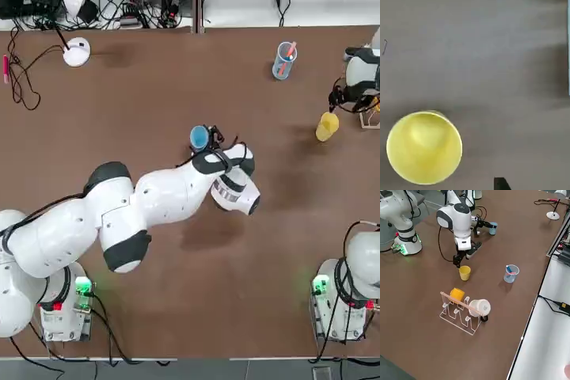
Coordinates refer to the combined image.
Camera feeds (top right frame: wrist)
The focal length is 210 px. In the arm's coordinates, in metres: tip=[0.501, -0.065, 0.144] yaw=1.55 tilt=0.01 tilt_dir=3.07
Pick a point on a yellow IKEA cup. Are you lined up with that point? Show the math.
Yellow IKEA cup: pixel (424, 146)
Spot straight below the gripper: (439, 135)
Gap right in the image ≈ -0.021 m
Gap up in the image ≈ -0.016 m
Image right, in the arm's axes = (cos(yaw), sin(yaw)) = (cos(1.55), sin(1.55)) = (0.021, 1.000)
Image up, in the arm's axes = (-sin(yaw), cos(yaw)) = (-1.000, 0.021)
Move = gap right × image right + gap up × image up = -0.021 × (0.021, 1.000) + (-0.016) × (-1.000, 0.021) = (0.016, -0.021) m
Goal = tip + move = (0.501, -0.065) + (0.016, -0.021) = (0.517, -0.086) m
Length of the move = √(0.016² + (-0.021)²) = 0.026 m
Lined up (within 0.02 m)? 0.026 ≥ 0.02, so no
